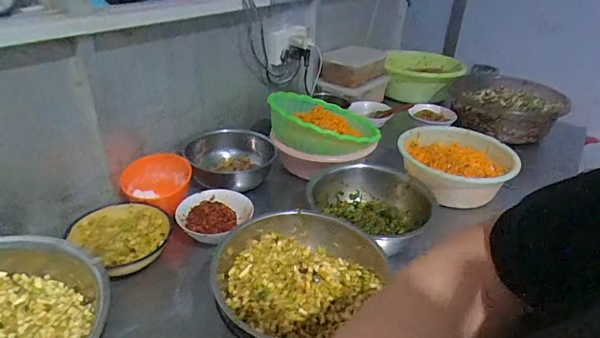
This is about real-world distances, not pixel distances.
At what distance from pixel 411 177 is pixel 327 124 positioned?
0.254 m

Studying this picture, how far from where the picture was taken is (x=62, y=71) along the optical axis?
27.58 inches

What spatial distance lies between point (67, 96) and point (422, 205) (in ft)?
2.361

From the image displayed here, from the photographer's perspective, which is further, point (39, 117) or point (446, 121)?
point (446, 121)

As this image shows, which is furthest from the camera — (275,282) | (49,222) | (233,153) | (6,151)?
(233,153)

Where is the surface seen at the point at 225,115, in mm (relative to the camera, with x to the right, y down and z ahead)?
(-189, -134, 1009)

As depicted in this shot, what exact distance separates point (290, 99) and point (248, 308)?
661 mm

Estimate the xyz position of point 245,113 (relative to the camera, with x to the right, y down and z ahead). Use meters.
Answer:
(-0.147, -0.148, 1.079)

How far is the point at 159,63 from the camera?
0.801m

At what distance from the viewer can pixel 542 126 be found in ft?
4.178

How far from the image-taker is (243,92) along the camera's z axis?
106.9cm

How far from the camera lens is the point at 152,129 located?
2.928 feet

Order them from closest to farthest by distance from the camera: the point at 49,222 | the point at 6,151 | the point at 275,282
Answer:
the point at 275,282 → the point at 6,151 → the point at 49,222

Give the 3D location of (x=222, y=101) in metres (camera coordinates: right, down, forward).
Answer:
(-0.193, -0.168, 0.991)

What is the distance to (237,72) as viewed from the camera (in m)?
1.028

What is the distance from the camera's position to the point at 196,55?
0.849 m

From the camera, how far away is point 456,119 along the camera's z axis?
4.205 ft

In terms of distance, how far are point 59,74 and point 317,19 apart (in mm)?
592

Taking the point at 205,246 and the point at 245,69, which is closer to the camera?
the point at 205,246

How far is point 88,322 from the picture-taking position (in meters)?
0.567

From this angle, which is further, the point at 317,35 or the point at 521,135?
the point at 521,135

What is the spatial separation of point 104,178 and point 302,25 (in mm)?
621

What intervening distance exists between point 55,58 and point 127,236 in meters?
0.334
